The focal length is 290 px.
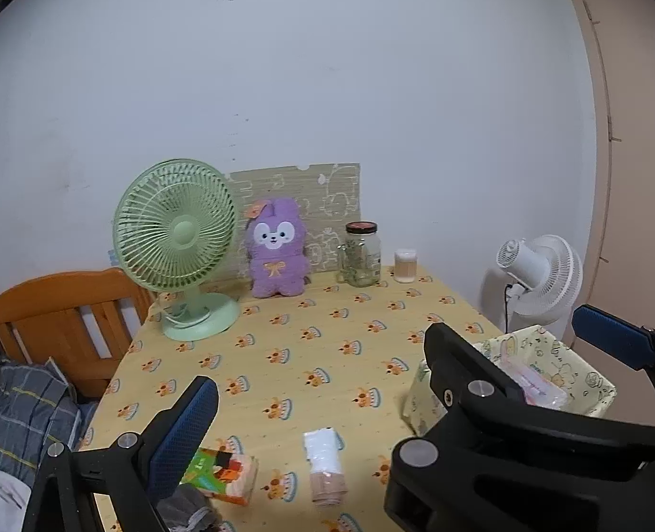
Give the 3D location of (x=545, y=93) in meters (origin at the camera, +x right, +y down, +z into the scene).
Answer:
(0.765, -0.650, 0.694)

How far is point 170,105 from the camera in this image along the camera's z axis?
1.811 ft

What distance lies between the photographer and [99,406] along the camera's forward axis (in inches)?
12.45

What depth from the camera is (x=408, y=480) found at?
0.134ft

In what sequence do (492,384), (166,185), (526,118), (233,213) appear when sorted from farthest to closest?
(526,118) → (233,213) → (166,185) → (492,384)

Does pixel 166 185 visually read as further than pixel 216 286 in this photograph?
No

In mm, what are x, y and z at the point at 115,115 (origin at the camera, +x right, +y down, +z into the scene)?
(-526, -393, 518)

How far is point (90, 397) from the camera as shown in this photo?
2.253 feet

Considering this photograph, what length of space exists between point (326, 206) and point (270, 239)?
174mm

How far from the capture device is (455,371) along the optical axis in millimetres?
75

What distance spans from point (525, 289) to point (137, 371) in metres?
0.974

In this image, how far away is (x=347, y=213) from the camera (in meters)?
0.731

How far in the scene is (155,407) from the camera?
13.03 inches

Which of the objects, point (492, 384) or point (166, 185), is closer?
point (492, 384)

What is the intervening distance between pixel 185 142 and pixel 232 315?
422 mm

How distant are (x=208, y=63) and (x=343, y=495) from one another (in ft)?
2.741

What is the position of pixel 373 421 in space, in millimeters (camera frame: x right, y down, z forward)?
(56, 185, 315)

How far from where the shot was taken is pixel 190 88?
54.9 cm

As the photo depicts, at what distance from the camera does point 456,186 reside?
76.0 cm

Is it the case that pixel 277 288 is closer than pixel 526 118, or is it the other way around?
pixel 277 288

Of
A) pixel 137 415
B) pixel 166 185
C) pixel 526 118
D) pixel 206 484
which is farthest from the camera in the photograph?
pixel 526 118

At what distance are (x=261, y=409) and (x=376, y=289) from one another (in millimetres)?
398

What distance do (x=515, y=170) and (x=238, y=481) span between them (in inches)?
40.65
